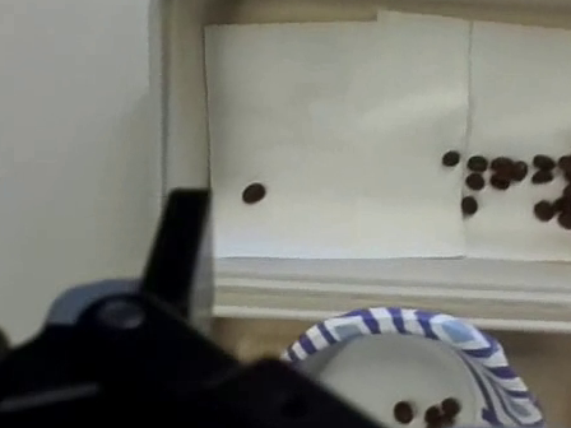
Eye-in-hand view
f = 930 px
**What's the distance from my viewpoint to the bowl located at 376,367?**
That's 47.7 cm.

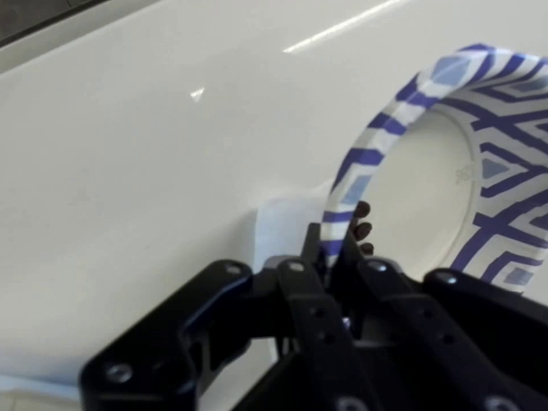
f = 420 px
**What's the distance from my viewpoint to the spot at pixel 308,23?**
That's 26.0 cm.

